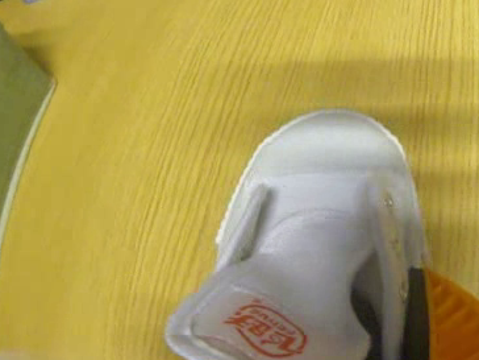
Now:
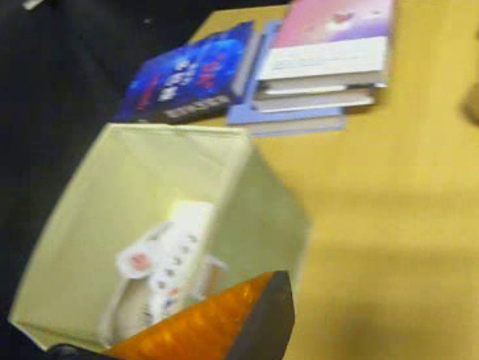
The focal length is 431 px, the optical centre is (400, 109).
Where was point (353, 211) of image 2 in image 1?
[102, 65]
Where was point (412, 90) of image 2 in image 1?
out of view
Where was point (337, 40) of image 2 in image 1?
out of view
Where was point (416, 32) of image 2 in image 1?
out of view
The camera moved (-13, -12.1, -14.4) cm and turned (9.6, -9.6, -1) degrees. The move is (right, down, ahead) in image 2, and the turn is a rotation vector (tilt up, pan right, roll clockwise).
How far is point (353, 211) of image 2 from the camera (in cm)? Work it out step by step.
Match in image 1: (102, 65)
Lens distortion: too large to triangulate
Depth ≈ 45.9 cm
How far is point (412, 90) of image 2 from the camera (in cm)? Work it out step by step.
Match in image 1: out of view, so can't triangulate
Depth ≈ 57.4 cm
